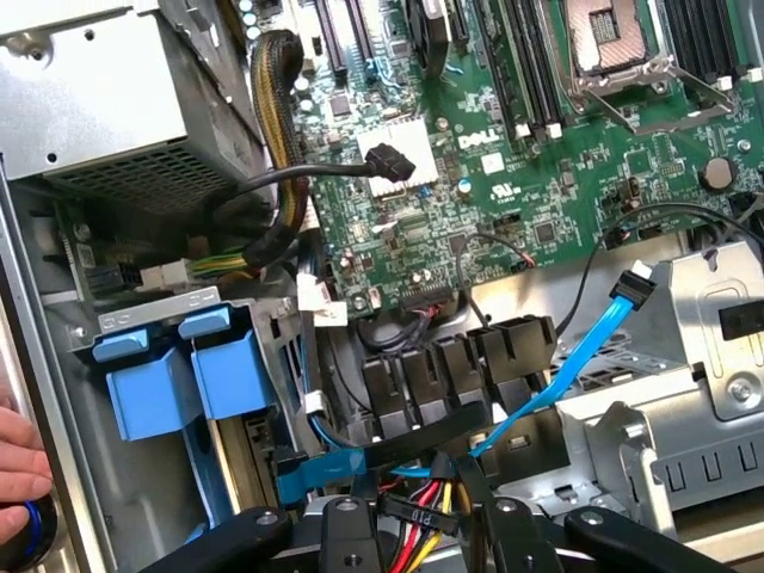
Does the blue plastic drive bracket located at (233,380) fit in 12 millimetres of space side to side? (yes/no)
No
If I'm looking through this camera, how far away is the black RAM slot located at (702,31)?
The depth of the black RAM slot located at (702,31) is 311 millimetres.
